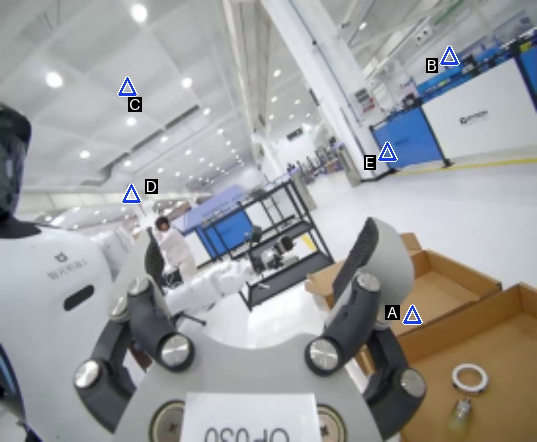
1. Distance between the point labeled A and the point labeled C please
4.68 m
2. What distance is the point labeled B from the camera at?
3.71 m
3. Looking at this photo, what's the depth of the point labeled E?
3.58 m
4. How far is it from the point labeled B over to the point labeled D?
8.49 m
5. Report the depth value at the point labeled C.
3.26 m
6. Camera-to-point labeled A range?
0.47 m
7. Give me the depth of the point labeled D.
5.80 m
